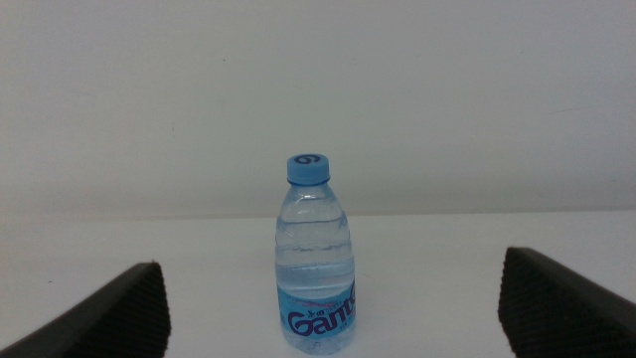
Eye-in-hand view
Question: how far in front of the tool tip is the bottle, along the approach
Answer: 19 cm

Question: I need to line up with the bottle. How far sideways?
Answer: 1 cm left

